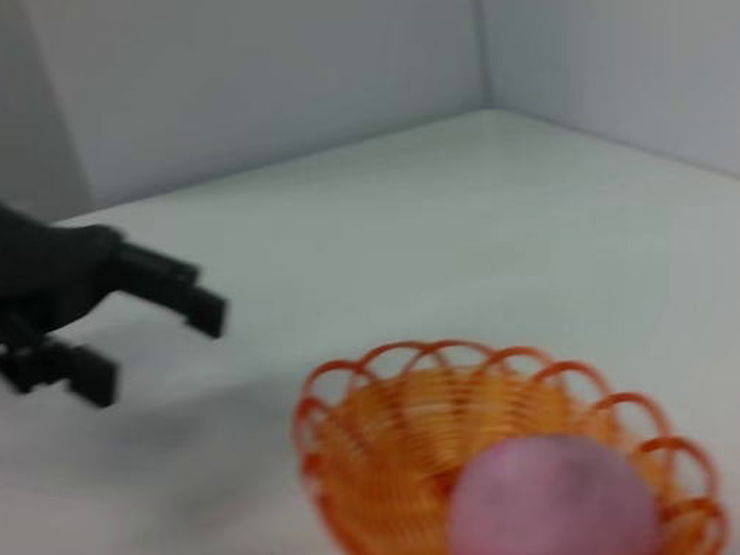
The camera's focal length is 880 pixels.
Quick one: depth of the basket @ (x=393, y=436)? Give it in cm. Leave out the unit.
36.1
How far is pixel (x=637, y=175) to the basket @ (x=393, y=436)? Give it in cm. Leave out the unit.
36.4
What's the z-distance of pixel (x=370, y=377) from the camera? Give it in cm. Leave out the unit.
37.1
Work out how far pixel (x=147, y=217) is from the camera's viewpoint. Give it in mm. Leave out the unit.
727
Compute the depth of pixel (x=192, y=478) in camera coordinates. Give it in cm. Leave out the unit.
38.3
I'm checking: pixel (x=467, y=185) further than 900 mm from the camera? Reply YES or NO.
NO
